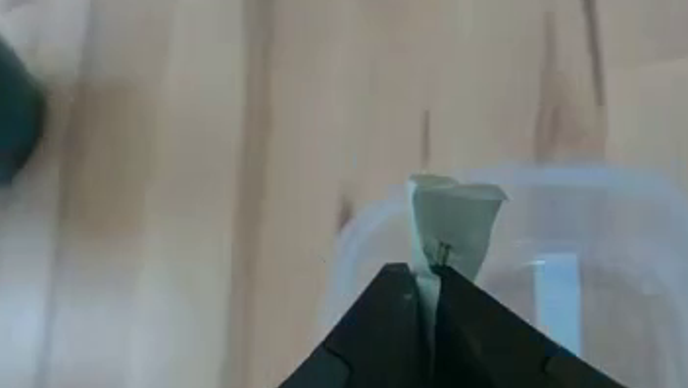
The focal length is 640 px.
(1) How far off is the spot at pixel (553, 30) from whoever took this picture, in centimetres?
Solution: 19.3 centimetres
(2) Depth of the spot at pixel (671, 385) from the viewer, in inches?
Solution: 6.0 inches
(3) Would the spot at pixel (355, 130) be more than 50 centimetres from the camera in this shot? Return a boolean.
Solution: False
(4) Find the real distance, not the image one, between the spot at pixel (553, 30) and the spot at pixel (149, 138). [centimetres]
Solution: 16.4 centimetres
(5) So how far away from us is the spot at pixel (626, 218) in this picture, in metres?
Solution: 0.169 metres
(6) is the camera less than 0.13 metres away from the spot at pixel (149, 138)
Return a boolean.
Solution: False
